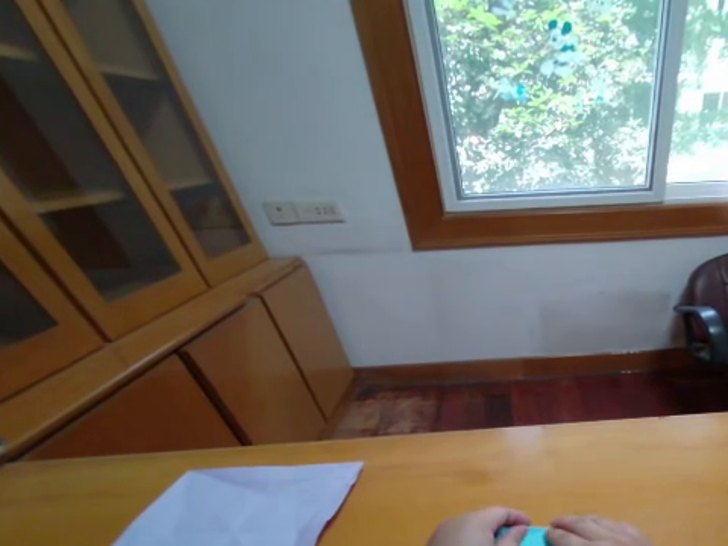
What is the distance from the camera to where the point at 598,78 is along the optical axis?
215.65 inches

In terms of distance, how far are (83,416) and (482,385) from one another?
130.0cm

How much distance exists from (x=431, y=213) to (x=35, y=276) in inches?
40.93

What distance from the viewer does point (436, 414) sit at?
1.739 m

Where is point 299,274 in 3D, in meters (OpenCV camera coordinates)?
(-0.197, 0.019, 1.803)

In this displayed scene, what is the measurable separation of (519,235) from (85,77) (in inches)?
44.97

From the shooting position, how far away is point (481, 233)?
176.8cm

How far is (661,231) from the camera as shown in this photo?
1.576 meters

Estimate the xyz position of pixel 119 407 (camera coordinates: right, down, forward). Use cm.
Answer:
(-41.6, 32.4, 98.2)

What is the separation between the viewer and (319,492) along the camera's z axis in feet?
1.632

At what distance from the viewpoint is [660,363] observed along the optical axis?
1648 mm

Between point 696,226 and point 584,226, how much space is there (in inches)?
15.71

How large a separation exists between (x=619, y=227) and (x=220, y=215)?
131.6 cm

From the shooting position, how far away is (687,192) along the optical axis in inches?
62.14

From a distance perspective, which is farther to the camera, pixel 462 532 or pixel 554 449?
pixel 554 449

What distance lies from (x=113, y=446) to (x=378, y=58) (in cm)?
141.6

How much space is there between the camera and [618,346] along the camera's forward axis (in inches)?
66.12

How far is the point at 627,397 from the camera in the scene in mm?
1577

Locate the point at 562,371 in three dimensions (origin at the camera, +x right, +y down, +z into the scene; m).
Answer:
(0.757, 0.488, 1.756)
